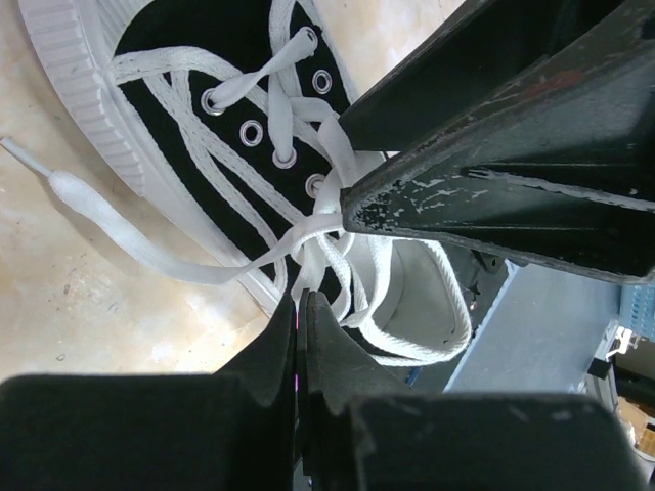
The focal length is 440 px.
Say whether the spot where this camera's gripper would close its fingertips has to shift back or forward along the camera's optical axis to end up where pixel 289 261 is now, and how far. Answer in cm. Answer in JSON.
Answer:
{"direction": "forward", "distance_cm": 2.7}

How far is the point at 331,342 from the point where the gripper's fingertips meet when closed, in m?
0.05

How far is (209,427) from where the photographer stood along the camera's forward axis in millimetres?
31

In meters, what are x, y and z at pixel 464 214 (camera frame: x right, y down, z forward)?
(0.037, -0.009, 0.123)

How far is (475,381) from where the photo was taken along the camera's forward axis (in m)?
0.44

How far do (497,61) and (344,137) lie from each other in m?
0.05

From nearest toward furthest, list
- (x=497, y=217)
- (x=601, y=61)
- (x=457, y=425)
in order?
(x=457, y=425) < (x=601, y=61) < (x=497, y=217)

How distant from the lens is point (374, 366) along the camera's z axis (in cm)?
8.7

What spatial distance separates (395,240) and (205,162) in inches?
4.82

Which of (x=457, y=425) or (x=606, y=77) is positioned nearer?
(x=457, y=425)

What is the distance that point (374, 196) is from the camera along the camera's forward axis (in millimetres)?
119

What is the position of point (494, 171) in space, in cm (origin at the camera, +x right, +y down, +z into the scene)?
(4.1, -1.8, 11.0)

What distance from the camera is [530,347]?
523 mm

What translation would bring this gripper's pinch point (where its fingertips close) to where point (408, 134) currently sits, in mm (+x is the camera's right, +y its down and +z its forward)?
(35, -57, 1)

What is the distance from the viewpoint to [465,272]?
1.224 ft

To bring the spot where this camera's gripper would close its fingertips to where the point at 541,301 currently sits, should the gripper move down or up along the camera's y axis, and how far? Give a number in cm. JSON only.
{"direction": "down", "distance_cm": 4.4}

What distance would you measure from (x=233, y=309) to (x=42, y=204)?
4.02 inches

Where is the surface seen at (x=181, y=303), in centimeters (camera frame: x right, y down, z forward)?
(-6.9, 2.7, 20.4)

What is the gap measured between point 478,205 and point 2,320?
0.17 m

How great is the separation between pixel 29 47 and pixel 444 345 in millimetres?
204

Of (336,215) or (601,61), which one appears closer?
(601,61)

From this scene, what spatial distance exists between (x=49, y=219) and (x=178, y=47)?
0.08 meters

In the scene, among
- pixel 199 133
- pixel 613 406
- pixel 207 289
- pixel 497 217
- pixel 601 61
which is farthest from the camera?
pixel 613 406

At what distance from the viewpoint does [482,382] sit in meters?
0.45

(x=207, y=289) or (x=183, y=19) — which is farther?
(x=207, y=289)

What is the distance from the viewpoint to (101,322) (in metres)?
0.18

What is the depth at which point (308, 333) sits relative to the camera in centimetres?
10.6
